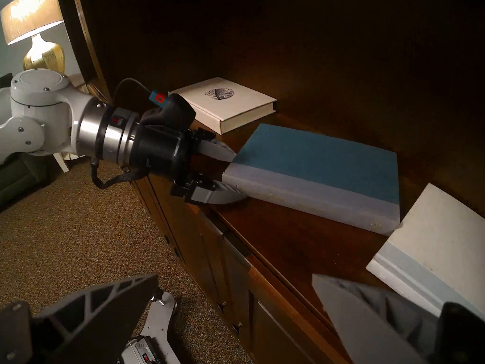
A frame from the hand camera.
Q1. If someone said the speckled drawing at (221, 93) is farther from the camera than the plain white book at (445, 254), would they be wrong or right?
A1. right

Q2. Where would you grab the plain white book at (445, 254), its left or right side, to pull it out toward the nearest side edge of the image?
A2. right

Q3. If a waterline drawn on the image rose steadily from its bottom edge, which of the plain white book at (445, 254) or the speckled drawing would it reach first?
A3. the plain white book

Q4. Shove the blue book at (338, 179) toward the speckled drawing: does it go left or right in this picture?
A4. left

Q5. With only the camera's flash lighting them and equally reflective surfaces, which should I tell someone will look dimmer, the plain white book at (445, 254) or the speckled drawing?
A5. the speckled drawing

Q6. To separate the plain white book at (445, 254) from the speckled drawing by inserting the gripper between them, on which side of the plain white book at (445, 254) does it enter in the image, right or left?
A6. left

